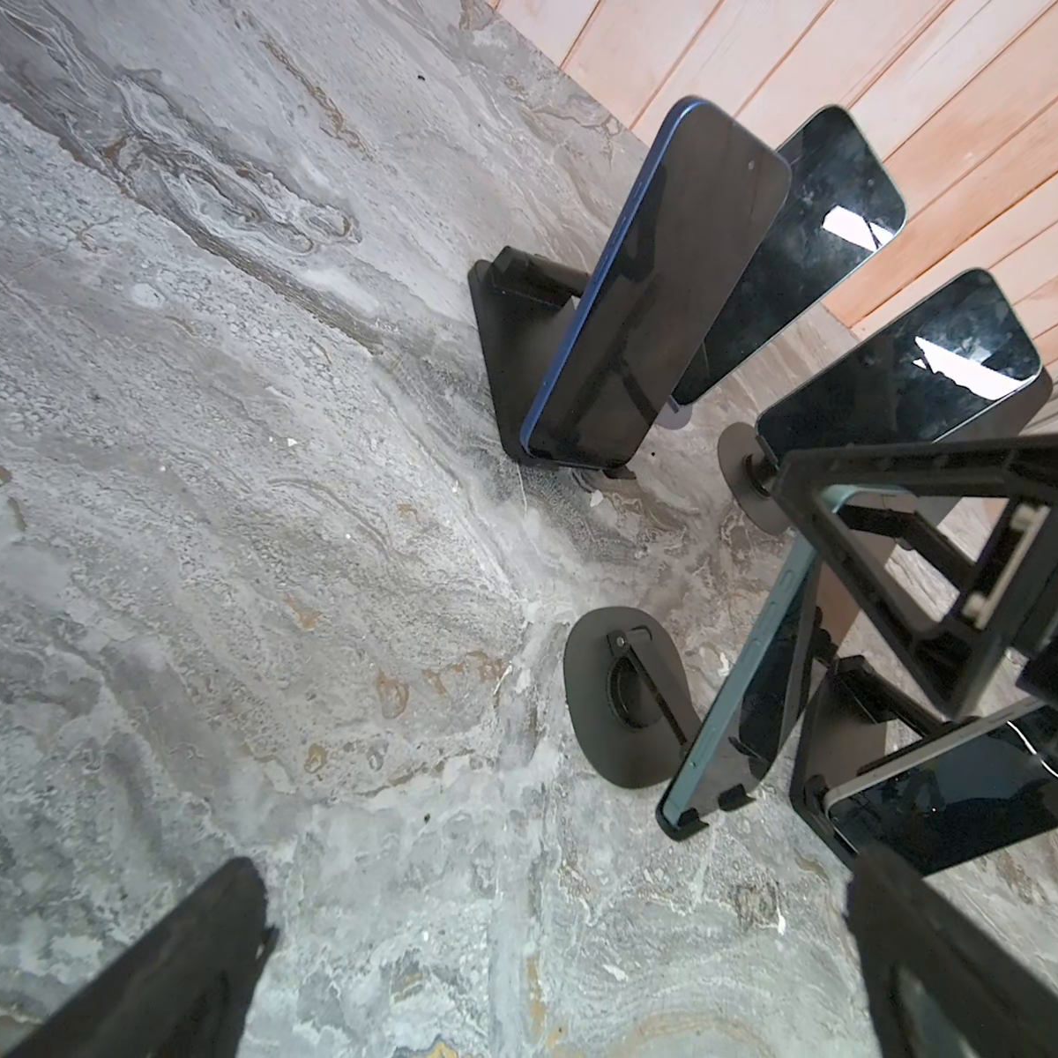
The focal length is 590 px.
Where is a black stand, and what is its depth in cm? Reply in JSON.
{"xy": [628, 689], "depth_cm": 29.2}
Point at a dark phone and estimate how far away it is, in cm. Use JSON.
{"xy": [845, 211], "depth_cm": 30.8}
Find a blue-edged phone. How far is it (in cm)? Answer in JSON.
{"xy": [710, 189], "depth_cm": 23.1}
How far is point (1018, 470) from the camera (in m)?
0.136
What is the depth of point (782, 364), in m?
0.540
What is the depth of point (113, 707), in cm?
17.7
